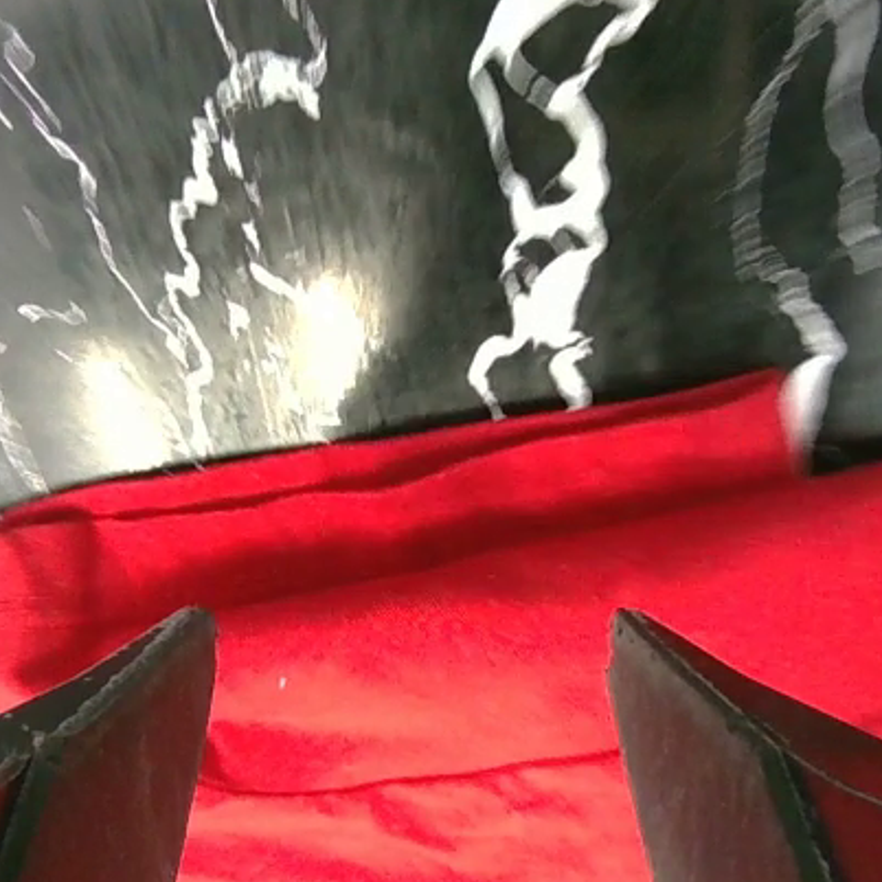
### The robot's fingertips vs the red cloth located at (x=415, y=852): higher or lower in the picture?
higher

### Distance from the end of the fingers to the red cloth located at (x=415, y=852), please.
~0.099 m

